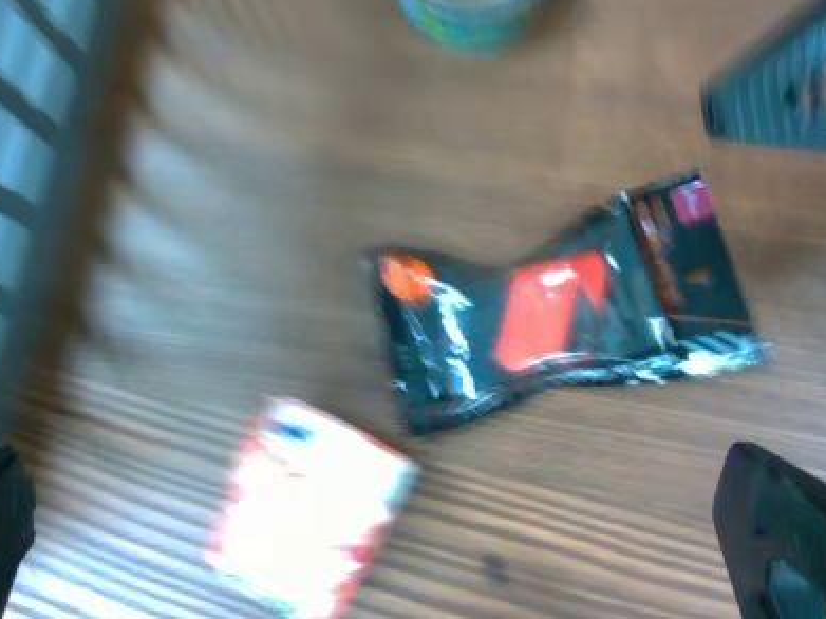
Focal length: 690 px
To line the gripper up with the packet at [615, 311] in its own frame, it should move 9.8 cm to the right and 7.5 cm down.
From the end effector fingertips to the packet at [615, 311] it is 20.6 cm.
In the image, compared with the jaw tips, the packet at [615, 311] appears higher.
